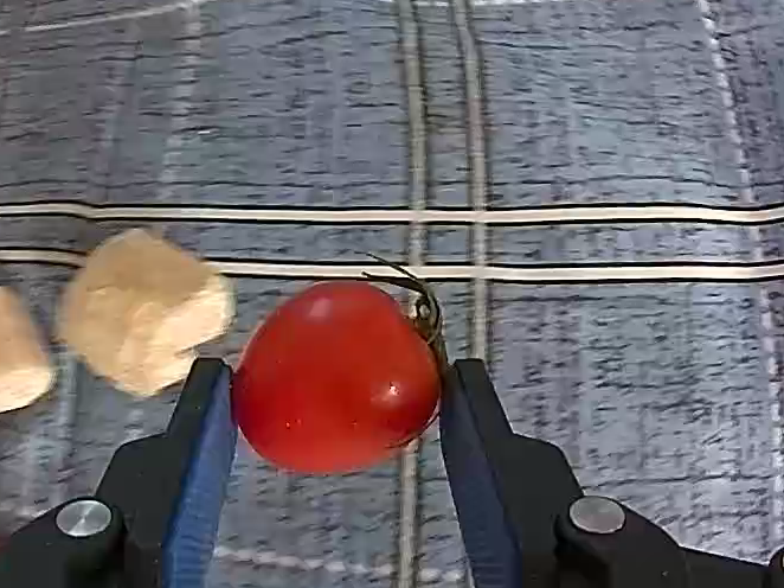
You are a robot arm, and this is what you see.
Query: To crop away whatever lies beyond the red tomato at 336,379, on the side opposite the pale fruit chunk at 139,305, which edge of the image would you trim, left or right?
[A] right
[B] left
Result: [A] right
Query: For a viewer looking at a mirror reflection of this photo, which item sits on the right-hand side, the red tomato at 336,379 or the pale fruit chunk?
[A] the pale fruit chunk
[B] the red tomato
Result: [A] the pale fruit chunk
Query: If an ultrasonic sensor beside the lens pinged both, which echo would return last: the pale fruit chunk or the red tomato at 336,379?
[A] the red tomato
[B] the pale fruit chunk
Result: [B] the pale fruit chunk
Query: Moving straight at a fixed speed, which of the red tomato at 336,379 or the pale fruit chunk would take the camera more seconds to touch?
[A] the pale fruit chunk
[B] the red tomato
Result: [A] the pale fruit chunk
